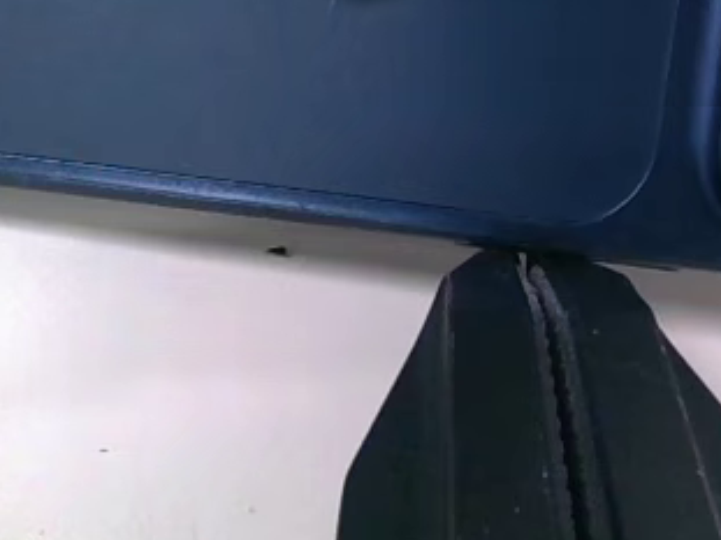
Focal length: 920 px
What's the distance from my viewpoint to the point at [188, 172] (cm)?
9.2 cm
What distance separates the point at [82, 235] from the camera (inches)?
4.1 in
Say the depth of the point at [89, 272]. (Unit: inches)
4.2 in
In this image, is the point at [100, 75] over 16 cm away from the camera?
no
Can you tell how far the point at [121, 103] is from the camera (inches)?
3.7 in
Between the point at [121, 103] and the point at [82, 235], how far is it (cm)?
1.8 cm
